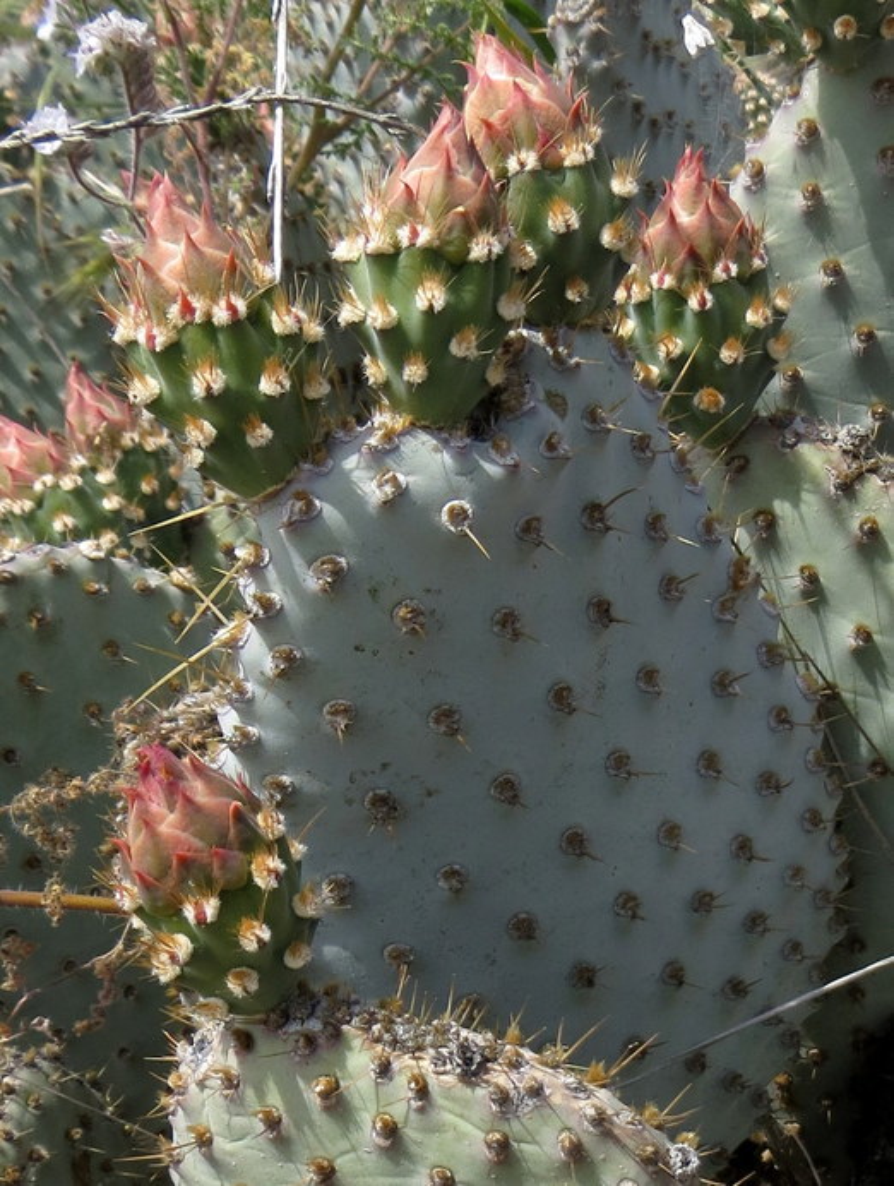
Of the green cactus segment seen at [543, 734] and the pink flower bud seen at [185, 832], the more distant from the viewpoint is the green cactus segment.
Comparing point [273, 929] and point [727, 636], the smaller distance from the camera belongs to point [273, 929].
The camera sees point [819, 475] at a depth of 70.8 cm.
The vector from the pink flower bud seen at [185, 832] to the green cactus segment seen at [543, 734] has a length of 12.5 cm.
